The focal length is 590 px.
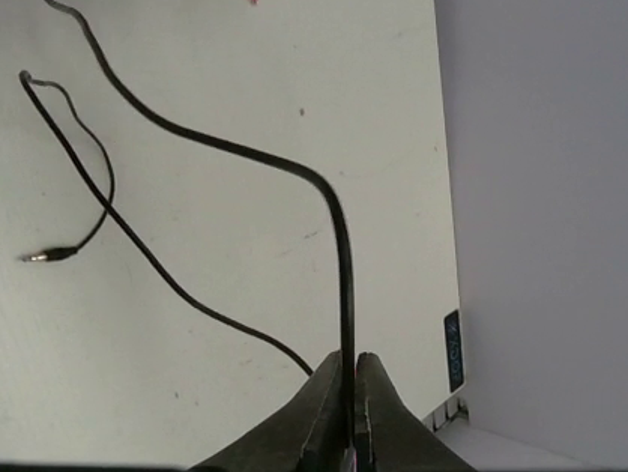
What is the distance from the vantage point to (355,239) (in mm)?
603

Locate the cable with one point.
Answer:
(215, 145)

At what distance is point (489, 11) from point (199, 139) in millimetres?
349

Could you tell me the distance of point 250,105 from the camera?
505mm

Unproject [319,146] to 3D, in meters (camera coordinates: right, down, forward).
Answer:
(0.006, -0.083, 0.561)

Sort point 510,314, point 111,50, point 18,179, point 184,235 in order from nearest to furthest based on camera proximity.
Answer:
1. point 18,179
2. point 111,50
3. point 184,235
4. point 510,314

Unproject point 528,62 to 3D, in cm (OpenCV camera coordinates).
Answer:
(22.2, -18.0, 60.3)

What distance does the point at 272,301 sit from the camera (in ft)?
1.763

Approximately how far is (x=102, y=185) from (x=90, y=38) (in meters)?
0.096

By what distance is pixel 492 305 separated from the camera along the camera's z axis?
721 mm

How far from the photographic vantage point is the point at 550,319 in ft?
2.186

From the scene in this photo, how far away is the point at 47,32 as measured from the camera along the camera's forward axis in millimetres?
397

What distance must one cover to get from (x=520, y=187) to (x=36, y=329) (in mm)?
496

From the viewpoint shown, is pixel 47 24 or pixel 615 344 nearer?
pixel 47 24

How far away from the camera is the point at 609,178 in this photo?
1.883 ft

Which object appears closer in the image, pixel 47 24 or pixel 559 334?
pixel 47 24

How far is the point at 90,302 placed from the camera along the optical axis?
1.398 ft

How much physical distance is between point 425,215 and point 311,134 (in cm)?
19.8
